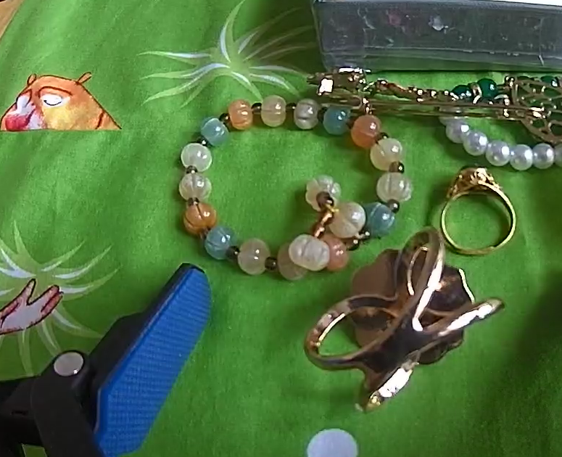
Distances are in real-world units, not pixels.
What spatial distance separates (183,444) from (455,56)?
0.145 m

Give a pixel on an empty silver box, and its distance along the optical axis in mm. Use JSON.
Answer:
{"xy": [543, 33], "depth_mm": 114}

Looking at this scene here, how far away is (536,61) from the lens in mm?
125

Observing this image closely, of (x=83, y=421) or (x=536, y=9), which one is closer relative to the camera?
(x=83, y=421)

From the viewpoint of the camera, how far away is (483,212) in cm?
11.6

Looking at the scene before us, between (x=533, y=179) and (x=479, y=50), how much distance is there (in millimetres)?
47

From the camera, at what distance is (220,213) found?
13.6cm

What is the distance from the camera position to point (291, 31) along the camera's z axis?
0.546 feet

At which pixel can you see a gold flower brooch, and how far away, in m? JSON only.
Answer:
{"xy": [398, 323], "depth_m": 0.096}

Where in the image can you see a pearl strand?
(521, 156)

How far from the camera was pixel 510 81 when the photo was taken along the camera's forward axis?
126 millimetres

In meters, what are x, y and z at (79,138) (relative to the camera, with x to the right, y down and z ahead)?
(-0.082, -0.031, 0.163)

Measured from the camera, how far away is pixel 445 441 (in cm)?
9.5

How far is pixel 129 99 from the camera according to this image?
167 mm

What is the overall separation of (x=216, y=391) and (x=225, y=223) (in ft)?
0.160

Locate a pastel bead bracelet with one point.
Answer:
(290, 189)

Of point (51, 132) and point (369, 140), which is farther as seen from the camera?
point (51, 132)

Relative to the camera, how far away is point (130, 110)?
0.538ft

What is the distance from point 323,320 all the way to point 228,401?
3.5 centimetres

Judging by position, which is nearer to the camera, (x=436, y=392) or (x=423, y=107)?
(x=436, y=392)

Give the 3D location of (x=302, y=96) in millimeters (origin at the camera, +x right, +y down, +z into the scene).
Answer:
(7, -45, 149)

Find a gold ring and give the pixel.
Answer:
(476, 211)
